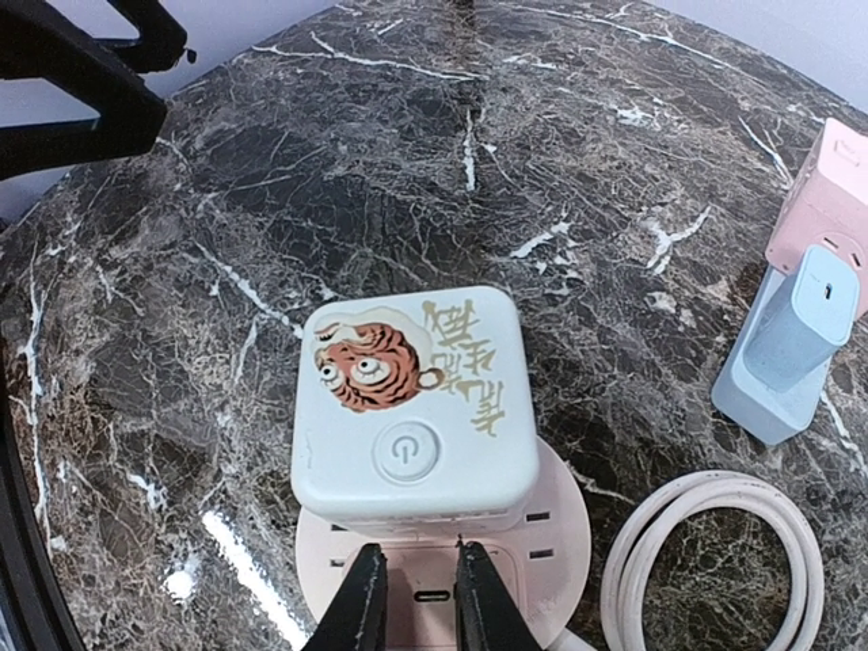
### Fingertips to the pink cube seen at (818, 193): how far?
roughly 196 mm

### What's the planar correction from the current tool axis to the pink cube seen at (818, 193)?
159 mm right, 78 mm up

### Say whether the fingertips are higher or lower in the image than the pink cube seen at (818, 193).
lower

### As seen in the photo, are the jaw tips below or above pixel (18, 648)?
above

